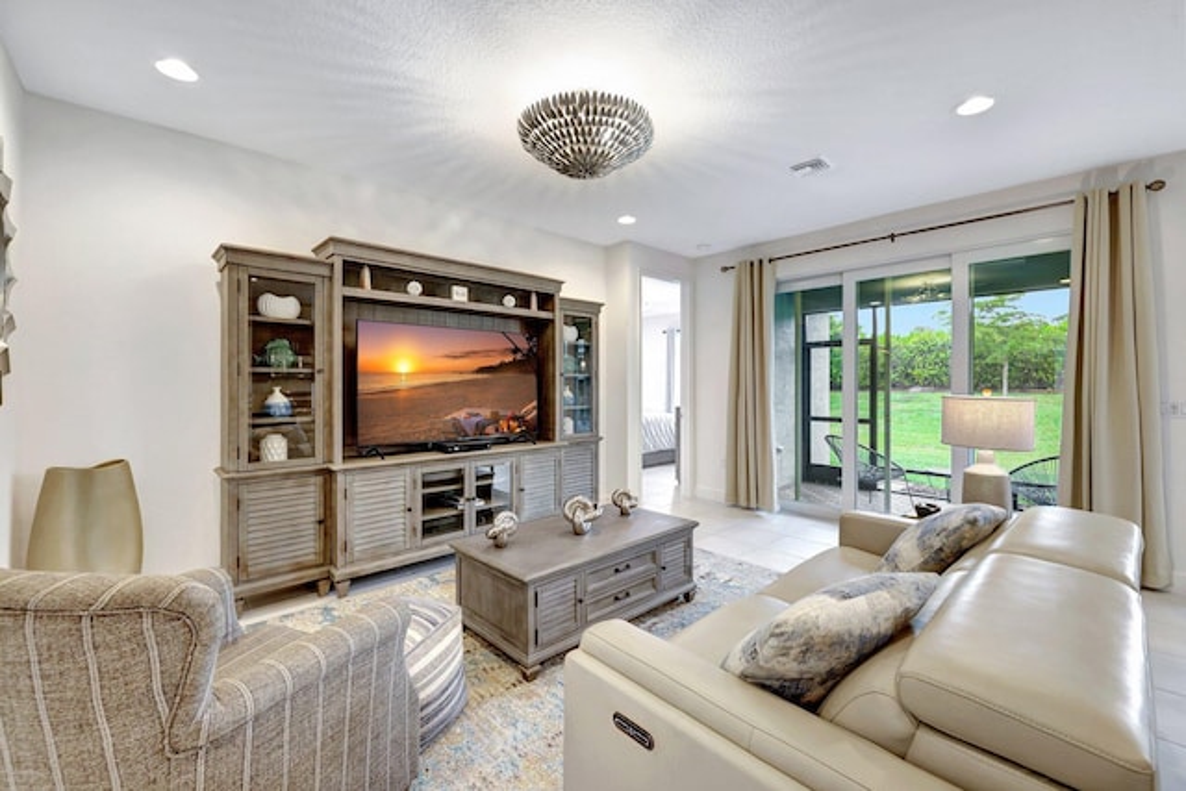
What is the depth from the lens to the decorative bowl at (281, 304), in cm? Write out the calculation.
Edge pixels: (256, 303), (301, 310)
True size across the line of sight ≈ 27.2 cm
Size in pixels = √((301 - 256)² + (310 - 303)²) = 46 px
Focal length ≈ 490 px
Distance = focal length × true size / size in pixels = 490 × 27.2 / 46 = 289.7 cm
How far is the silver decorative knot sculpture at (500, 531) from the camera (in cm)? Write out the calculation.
Edge pixels: (513, 512), (493, 546)
True size across the line of sight ≈ 19.7 cm
Size in pixels = √((513 - 493)² + (546 - 512)²) = 39 px
Distance = focal length × true size / size in pixels = 490 × 19.7 / 39 = 247.5 cm
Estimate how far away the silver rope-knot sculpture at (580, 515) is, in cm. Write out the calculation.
Edge pixels: (596, 502), (573, 534)
True size across the line of sight ≈ 20.9 cm
Size in pixels = √((596 - 573)² + (534 - 502)²) = 39 px
Distance = focal length × true size / size in pixels = 490 × 20.9 / 39 = 262.6 cm
